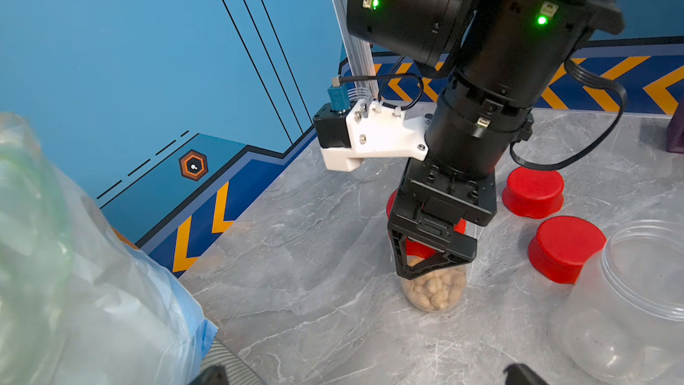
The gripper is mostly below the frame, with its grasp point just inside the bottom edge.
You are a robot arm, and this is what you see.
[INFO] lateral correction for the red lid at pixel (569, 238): right
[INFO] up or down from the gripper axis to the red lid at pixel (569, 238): down
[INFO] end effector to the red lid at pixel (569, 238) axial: 20.7 cm
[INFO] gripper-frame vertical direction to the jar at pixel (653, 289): down
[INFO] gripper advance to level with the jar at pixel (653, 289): 7.8 cm
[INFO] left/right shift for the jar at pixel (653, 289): right: 17.6 cm
